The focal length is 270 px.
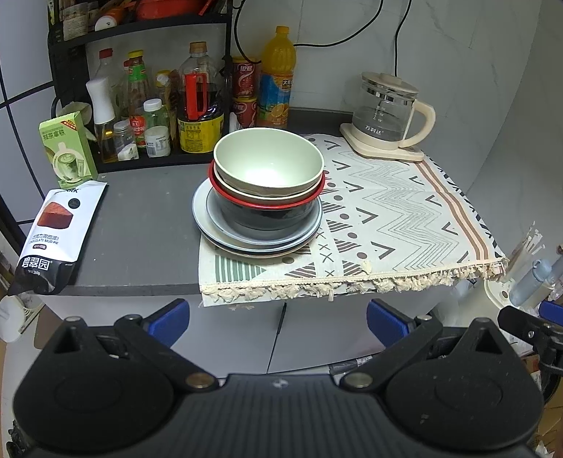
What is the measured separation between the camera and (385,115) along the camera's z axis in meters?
0.58

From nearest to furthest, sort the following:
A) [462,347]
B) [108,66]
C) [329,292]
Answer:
[462,347]
[329,292]
[108,66]

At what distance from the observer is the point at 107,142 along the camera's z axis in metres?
0.49

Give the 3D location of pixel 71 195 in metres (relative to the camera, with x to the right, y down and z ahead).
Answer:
(-0.402, -0.067, 0.403)

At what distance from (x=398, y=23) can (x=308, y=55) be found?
29.3 cm

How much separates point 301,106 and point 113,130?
20.09 inches

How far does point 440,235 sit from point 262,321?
40.5 centimetres

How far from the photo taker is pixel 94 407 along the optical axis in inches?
1.57

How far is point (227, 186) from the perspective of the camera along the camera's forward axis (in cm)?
33.6

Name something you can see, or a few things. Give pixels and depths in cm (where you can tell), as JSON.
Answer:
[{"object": "patterned cloth", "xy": [391, 219], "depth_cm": 50.1}, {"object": "glass kettle", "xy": [387, 113]}, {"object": "green box", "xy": [67, 149], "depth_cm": 40.8}, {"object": "red-rimmed black bowl", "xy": [267, 216], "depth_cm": 34.9}, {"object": "grey counter", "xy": [143, 226], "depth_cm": 42.8}, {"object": "pale green bowl", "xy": [268, 163], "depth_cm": 42.2}]

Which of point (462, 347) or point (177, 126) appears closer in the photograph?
point (462, 347)

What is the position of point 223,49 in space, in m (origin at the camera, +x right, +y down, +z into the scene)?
(-0.141, -0.442, 0.549)

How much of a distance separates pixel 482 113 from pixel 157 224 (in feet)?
3.89

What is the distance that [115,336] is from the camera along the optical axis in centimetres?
7.6

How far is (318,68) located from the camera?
2.122ft

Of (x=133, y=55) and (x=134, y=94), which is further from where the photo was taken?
(x=134, y=94)

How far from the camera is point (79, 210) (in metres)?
0.40

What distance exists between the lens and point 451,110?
785mm
